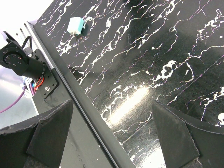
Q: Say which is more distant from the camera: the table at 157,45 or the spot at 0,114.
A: The spot at 0,114
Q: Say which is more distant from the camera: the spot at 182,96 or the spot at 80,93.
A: The spot at 80,93
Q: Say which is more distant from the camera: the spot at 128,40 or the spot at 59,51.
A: The spot at 59,51
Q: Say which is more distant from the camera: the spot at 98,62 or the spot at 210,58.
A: The spot at 98,62
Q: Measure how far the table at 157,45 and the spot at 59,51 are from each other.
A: 31.5 cm
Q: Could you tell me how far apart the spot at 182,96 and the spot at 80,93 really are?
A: 24.9 cm
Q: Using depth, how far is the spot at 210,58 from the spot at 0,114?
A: 67.7 cm
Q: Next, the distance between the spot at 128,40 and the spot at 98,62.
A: 9.8 cm
